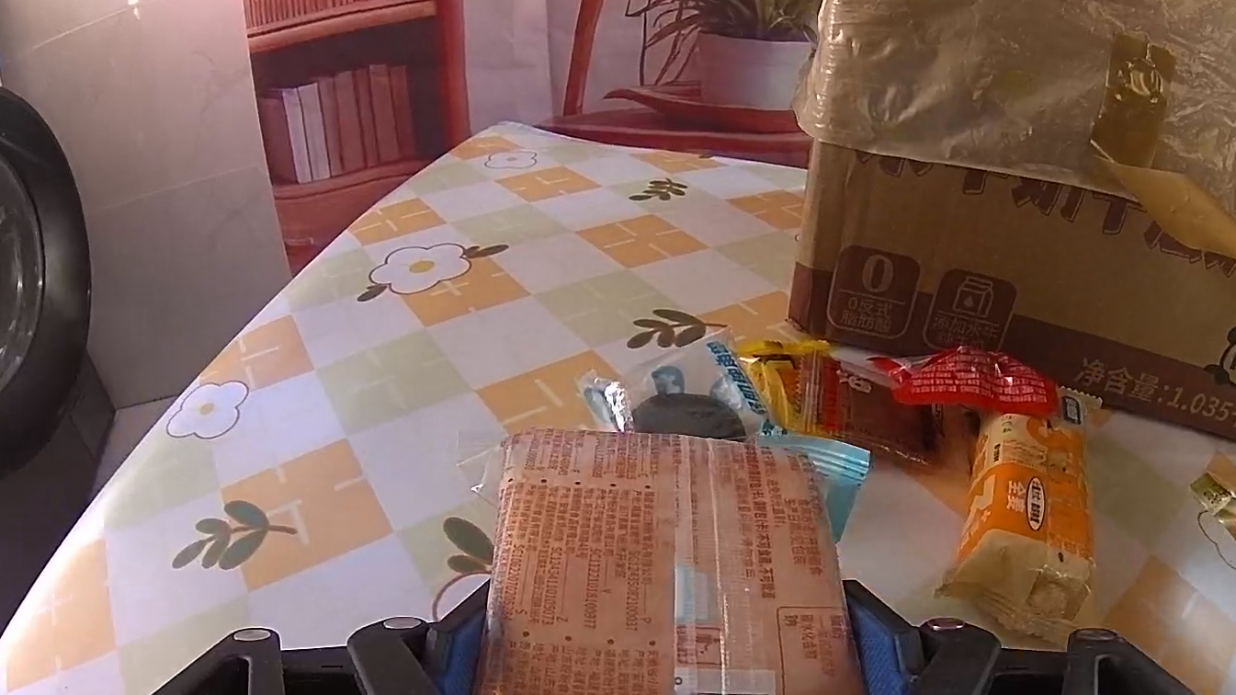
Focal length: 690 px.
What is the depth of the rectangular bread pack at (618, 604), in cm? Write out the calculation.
Actual size ≈ 6.8 cm
Opposite edges: (488, 610), (843, 596)
Apparent size = √((843 − 488)² + (610 − 596)²) = 355 px
Depth = focal length × actual size ÷ apparent size = 690 × 6.8 ÷ 355 = 13.2 cm
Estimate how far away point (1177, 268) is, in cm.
23.3
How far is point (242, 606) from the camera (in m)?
0.184
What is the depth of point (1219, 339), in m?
0.244
